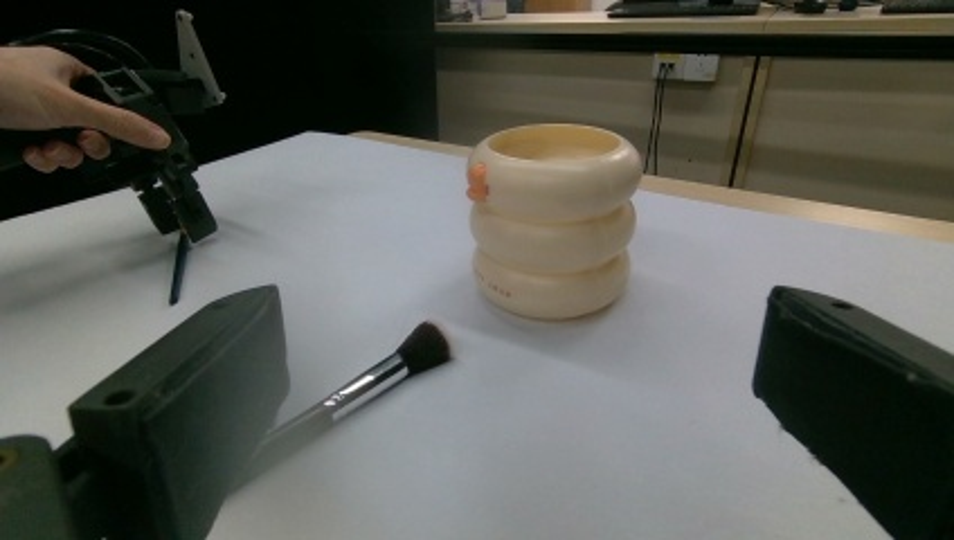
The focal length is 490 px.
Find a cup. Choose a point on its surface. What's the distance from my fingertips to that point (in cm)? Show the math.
Where the fingertips would meet: pixel (514, 297), depth ≈ 11.2 cm
Cup: pixel (556, 219), depth ≈ 26.1 cm
Ahead = object depth - fingertip depth = 26.1 - 11.2 = 14.9 cm
Right of the fingertips ≈ 3.4 cm
Down from the fingertips ≈ -3.3 cm
Distance = √(ahead² + right² + down²) = √(14.9² + 3.4² + (-3.3)²) = 15.6 cm
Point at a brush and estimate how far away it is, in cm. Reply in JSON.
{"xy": [372, 383], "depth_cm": 24.7}
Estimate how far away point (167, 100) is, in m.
0.379
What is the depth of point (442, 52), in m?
1.779
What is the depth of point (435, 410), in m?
0.241
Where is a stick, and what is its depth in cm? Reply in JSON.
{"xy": [176, 271], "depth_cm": 37.0}
